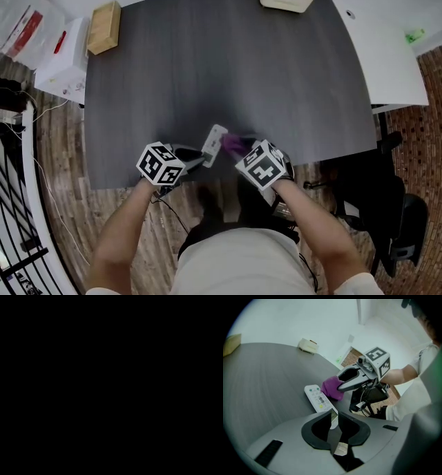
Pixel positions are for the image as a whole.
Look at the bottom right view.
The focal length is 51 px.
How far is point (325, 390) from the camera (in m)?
0.16
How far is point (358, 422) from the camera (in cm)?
5.8
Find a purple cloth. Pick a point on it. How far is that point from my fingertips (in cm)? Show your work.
Where the fingertips would meet: at (337, 409), depth ≈ 11.0 cm
Purple cloth: at (332, 388), depth ≈ 15.9 cm
Forward = object depth - fingertip depth = 15.9 - 11.0 = 4.9 cm
Right of the fingertips ≈ -0.9 cm
Down from the fingertips ≈ -4.7 cm
Total distance = √(forward² + right² + down²) = √(4.9² + (-0.9)² + (-4.7)²) = 6.8 cm
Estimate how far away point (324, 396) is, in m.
0.14
